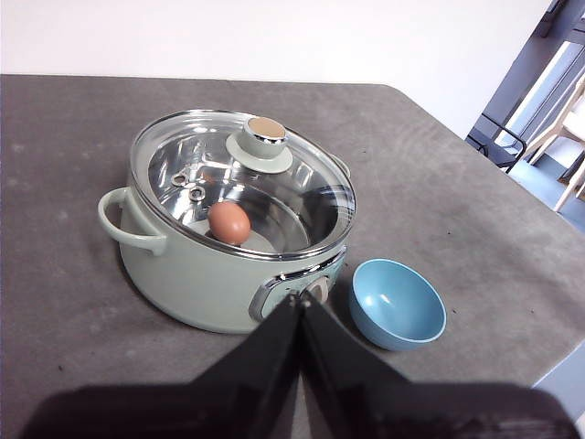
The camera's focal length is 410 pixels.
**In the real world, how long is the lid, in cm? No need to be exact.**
24

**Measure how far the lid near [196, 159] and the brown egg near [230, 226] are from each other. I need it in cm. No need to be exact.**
8

